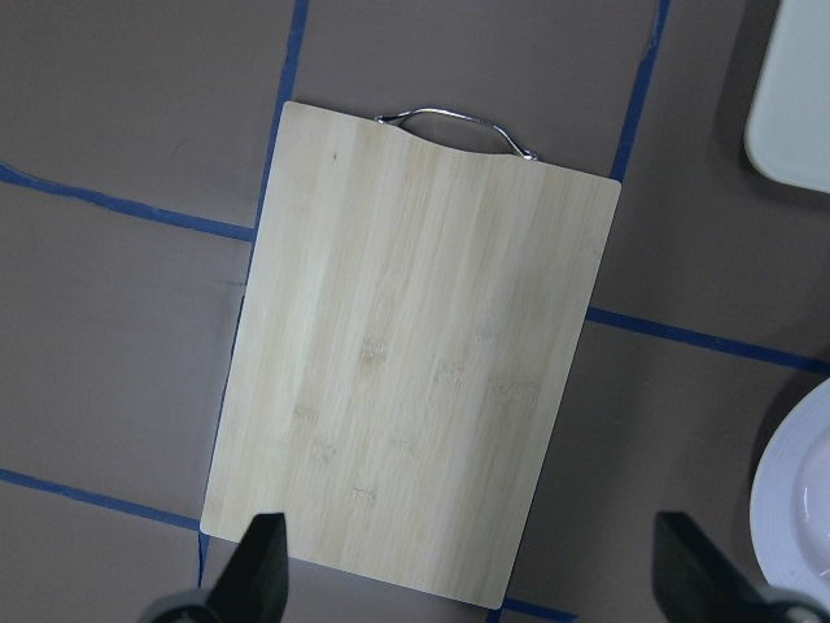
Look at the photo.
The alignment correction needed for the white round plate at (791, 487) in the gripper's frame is 247 millimetres right and 93 millimetres down.
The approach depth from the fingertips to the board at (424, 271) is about 278 millimetres.
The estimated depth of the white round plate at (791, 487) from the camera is 420 millimetres.
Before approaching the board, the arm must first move 10 millimetres left and 57 millimetres up.
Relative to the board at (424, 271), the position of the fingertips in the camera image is lower.
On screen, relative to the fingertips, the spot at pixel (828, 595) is lower.
